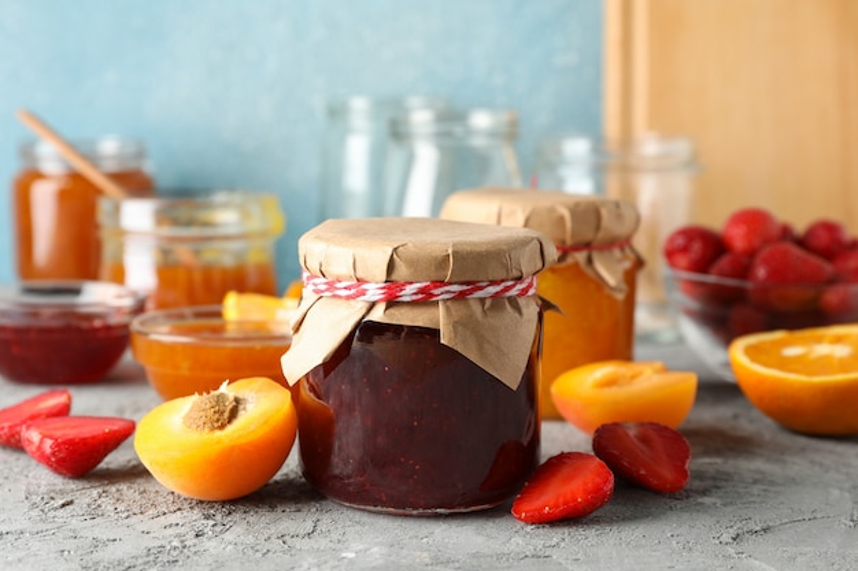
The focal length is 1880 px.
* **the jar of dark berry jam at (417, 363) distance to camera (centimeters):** 56.8
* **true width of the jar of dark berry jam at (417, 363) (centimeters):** 7.8
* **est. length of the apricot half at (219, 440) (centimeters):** 5.0
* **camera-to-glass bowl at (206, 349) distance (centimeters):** 68.3
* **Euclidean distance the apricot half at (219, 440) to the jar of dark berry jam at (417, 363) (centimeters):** 6.7
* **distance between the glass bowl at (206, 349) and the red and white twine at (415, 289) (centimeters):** 14.5
